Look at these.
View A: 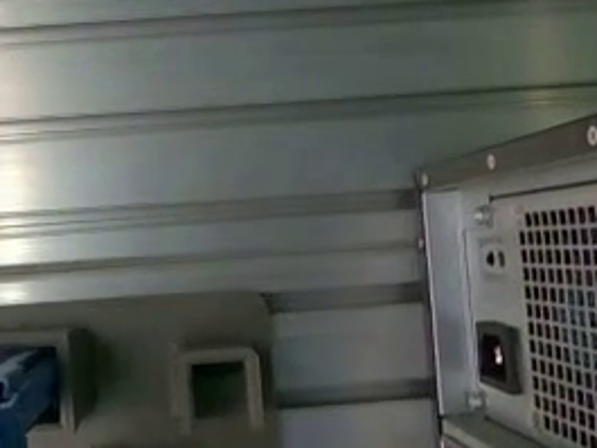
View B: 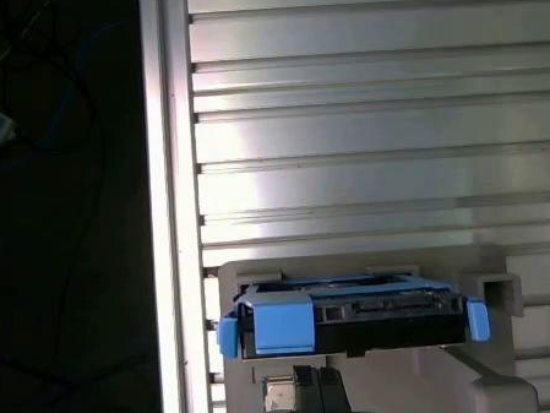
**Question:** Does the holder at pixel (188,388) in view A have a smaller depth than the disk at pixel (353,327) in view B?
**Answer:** No.

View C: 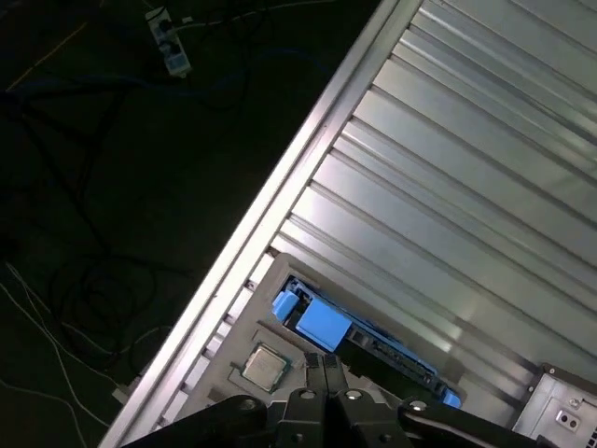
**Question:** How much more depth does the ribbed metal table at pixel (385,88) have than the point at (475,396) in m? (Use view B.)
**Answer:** 0.152 meters.

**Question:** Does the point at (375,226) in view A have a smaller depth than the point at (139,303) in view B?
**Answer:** Yes.

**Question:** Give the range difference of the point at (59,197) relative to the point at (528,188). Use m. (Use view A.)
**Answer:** 0.052 meters.

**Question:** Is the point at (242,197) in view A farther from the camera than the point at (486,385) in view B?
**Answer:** Yes.

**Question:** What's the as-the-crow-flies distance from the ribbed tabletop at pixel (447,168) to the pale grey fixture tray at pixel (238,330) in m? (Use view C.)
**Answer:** 0.268 meters.

